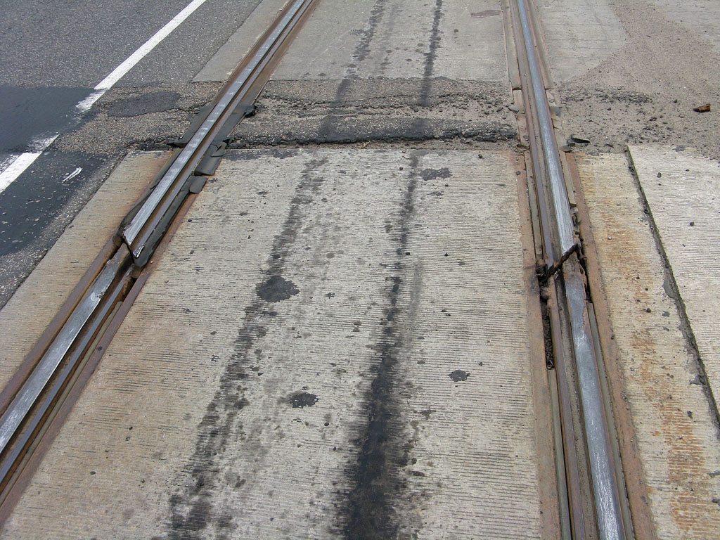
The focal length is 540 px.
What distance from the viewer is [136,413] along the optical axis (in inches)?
105

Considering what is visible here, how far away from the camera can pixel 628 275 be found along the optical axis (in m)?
3.19

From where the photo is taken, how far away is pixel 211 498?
2338 millimetres

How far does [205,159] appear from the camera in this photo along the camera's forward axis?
433 centimetres

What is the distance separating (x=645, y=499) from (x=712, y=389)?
0.73 metres

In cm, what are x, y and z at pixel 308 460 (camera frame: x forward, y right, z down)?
(243, -23, 87)

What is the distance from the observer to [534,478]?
2330 mm

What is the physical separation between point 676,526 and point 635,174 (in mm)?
2595

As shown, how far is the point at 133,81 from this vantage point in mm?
5574

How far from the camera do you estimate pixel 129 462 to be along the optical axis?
8.12 ft

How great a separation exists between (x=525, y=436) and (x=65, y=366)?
7.79 feet

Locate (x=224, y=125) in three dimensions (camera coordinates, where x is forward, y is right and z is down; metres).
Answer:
(4.71, -1.19, -1.27)

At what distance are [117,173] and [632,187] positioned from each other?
12.9 feet

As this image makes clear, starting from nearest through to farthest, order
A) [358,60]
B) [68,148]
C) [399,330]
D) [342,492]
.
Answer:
1. [342,492]
2. [399,330]
3. [68,148]
4. [358,60]

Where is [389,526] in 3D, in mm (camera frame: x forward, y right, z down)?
(2230, 121, 1065)

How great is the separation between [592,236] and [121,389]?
2934mm

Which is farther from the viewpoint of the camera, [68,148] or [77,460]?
[68,148]

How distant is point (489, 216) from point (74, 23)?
247 inches

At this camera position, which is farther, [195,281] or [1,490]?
[195,281]

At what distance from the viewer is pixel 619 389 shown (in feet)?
8.61

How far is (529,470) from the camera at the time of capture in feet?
7.73

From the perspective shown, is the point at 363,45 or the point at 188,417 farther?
the point at 363,45

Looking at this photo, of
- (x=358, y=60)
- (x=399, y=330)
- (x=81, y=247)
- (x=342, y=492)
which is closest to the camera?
(x=342, y=492)
